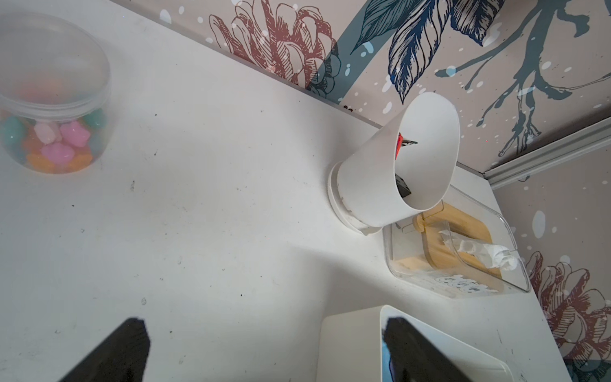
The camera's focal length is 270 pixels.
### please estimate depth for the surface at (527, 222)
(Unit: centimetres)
approximately 82.7 centimetres

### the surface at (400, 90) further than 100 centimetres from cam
no

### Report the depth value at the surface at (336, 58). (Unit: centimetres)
approximately 52.4 centimetres

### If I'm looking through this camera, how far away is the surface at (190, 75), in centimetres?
approximately 37.0 centimetres

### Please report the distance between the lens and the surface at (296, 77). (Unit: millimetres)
approximately 537 millimetres

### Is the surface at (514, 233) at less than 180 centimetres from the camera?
yes

